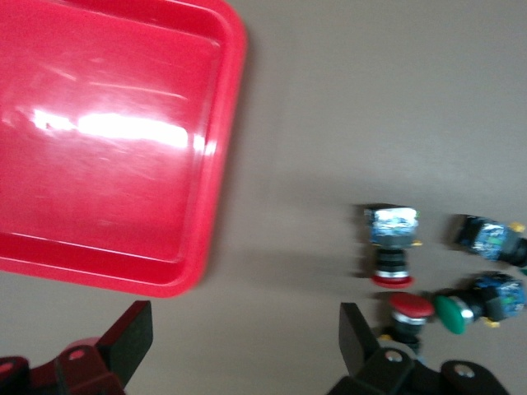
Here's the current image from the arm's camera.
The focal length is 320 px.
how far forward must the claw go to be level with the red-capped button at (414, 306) 13.8 centimetres
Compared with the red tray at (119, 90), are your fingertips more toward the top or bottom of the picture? bottom
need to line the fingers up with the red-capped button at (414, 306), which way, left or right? right
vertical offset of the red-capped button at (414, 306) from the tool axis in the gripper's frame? 5.2 centimetres down
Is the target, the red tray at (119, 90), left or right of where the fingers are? left
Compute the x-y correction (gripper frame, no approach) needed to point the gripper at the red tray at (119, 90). 12.4 centimetres left; 15.2 centimetres up
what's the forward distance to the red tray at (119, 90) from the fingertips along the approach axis 14.0 centimetres
